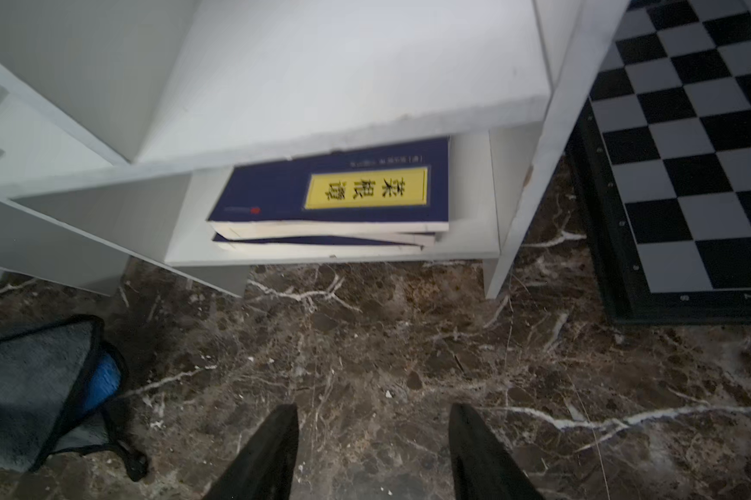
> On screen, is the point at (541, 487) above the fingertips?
No.
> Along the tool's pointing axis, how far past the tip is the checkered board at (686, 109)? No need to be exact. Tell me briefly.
Around 253 mm forward.
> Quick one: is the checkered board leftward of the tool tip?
no
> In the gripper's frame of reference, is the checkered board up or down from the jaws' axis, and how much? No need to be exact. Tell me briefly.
About 75 mm up.
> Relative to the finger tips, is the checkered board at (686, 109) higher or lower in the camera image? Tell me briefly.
The checkered board at (686, 109) is higher in the camera image.
